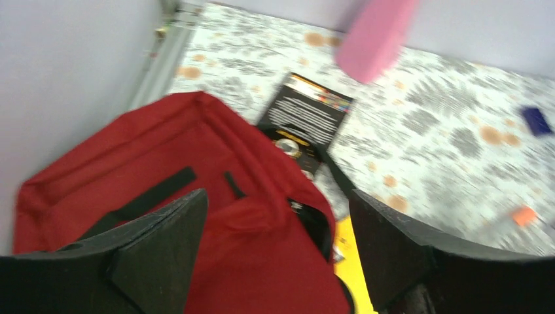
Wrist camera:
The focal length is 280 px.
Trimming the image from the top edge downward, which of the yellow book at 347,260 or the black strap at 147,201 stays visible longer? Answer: the yellow book
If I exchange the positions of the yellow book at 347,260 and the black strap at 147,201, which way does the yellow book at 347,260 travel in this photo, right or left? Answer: left
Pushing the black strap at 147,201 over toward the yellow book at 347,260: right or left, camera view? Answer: right
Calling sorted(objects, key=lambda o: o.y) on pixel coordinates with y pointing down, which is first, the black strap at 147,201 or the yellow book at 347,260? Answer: the black strap
